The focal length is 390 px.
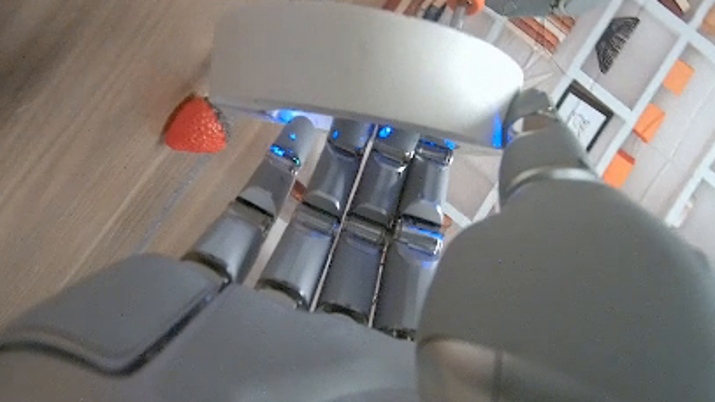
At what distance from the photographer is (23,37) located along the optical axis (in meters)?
0.171

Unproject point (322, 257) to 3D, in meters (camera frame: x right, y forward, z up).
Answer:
(-0.011, 0.121, -0.016)

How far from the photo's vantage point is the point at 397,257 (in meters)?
0.123

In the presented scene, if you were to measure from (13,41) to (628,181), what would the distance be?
2.792 feet

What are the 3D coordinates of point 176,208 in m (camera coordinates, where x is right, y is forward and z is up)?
(-0.202, 0.437, -0.008)

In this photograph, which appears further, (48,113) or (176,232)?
(176,232)

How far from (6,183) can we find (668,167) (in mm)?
925

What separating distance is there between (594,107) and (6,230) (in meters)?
0.829

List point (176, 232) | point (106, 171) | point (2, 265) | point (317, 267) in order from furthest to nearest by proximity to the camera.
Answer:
1. point (176, 232)
2. point (106, 171)
3. point (2, 265)
4. point (317, 267)

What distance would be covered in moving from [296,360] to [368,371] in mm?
12

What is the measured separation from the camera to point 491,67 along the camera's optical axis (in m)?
0.104

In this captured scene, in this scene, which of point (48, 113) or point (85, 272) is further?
point (85, 272)

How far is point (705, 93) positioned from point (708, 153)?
4.05 inches

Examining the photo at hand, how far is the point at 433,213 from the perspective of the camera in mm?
133

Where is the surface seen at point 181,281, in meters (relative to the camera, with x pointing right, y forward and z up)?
(-0.033, 0.074, -0.014)

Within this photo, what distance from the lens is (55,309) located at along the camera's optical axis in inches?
2.41

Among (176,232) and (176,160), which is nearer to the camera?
(176,160)

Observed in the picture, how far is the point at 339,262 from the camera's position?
0.394ft

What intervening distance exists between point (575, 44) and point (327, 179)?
2.511ft

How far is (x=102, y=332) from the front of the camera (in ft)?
0.195

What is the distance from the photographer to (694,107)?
0.734 m

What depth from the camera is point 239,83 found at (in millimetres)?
107

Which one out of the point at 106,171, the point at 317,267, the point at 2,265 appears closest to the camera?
the point at 317,267
